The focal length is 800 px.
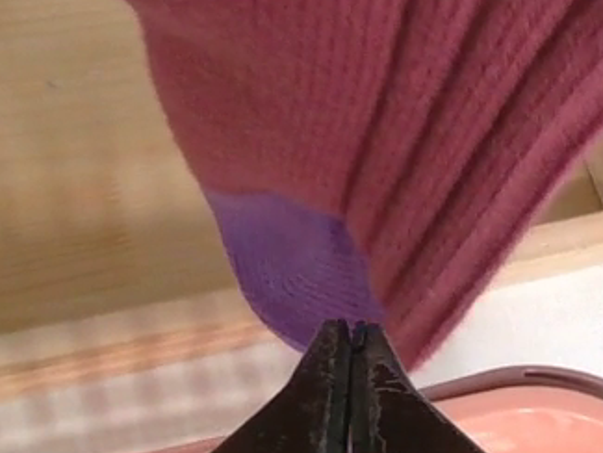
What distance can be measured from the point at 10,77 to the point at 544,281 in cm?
28.8

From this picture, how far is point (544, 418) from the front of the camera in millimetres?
214

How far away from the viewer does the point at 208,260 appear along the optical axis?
14.90 inches

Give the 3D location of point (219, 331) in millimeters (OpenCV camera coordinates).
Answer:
(-32, 43, 325)

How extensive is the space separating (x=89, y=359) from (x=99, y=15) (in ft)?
0.623

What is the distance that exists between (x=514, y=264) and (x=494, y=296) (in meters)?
0.041

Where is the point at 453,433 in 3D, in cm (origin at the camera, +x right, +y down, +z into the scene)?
(1.8, 2.4, 9.1)

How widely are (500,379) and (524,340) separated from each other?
0.201m

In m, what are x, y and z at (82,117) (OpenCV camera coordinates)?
(-0.104, -0.052, 0.392)

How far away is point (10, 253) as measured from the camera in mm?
361

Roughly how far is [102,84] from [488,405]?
0.880 feet

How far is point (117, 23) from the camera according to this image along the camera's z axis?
1.362ft

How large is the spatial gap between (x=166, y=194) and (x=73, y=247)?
0.050m

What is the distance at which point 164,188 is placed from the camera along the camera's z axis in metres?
0.388

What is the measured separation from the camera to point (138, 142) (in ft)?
1.290

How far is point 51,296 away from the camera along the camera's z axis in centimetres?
35.7

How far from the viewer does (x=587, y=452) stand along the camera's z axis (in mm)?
223

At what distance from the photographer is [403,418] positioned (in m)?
0.095
